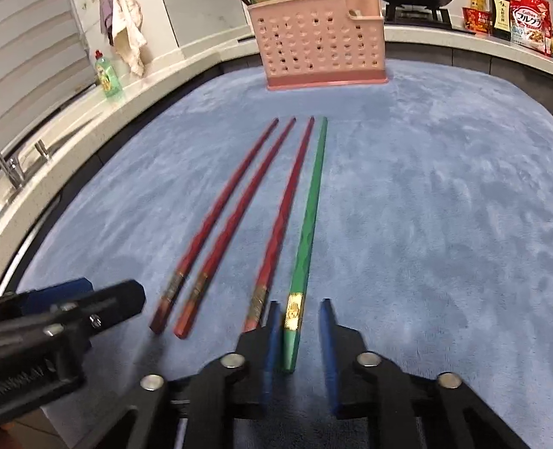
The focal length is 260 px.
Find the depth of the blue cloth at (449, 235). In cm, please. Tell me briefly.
Estimated at 13.3 centimeters.
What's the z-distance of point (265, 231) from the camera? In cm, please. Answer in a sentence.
That's 16.8 centimeters.
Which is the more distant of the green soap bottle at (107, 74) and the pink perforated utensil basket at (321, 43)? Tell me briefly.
Looks like the green soap bottle.
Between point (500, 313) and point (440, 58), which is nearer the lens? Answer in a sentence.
The closer one is point (500, 313).
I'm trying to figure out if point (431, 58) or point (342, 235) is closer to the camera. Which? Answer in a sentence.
Point (342, 235) is in front.
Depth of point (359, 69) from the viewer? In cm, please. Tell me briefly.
Looks like 32.2 centimeters.
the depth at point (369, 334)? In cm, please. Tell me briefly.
Approximately 11.0 centimeters.
